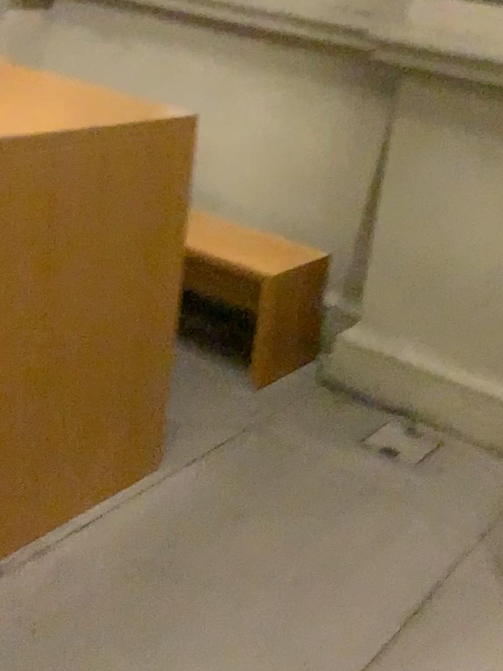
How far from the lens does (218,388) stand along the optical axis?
358 cm

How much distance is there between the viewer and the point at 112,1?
4.12 meters

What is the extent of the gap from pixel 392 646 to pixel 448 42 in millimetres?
1815

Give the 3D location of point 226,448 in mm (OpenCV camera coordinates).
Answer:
(-77, 358, 3187)

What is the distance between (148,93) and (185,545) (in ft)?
7.29

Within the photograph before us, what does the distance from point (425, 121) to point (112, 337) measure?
4.37 feet

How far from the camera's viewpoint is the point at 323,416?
11.5 feet

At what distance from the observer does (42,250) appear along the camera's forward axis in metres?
2.30

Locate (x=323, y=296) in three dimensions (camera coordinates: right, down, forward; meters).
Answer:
(0.28, -0.15, 3.80)

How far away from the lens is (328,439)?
131 inches

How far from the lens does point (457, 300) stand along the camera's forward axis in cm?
334

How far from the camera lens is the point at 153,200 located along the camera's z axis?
2.55 metres

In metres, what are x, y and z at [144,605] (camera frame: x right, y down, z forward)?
(-0.26, 0.65, 2.46)

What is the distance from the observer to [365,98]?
11.8 feet

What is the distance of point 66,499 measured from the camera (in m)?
2.69
